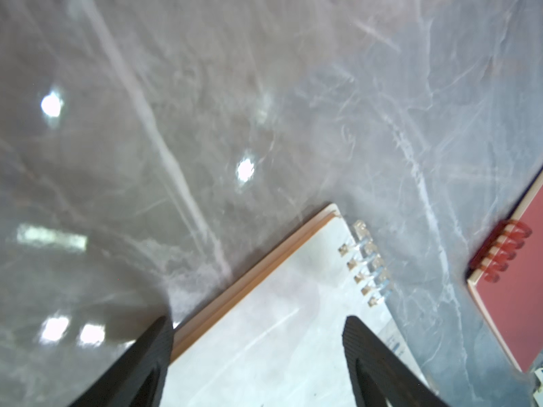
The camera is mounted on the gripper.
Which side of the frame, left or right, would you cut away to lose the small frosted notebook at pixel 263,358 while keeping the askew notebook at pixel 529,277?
Left

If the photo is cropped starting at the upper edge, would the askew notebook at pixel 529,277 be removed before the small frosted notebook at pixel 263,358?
Yes

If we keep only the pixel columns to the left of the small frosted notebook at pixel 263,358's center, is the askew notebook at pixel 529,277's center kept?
No

